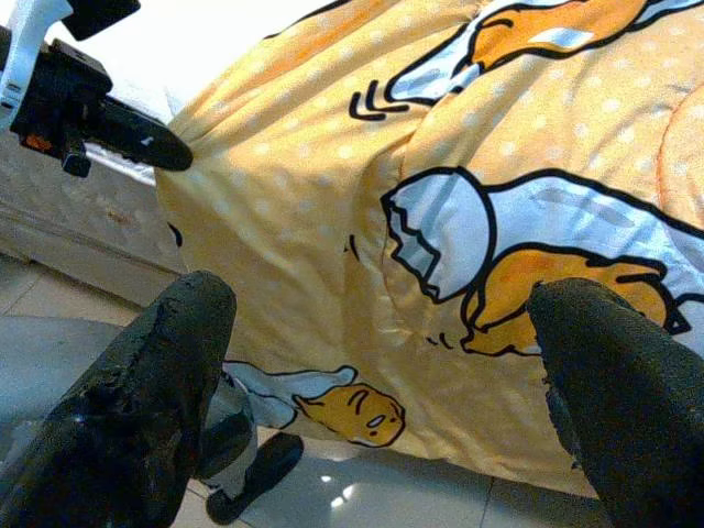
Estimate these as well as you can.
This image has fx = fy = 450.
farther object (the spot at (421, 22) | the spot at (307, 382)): the spot at (307, 382)
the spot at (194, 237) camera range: 388 mm
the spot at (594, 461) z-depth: 78 mm
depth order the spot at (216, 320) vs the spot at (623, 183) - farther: the spot at (623, 183)
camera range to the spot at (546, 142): 306 mm
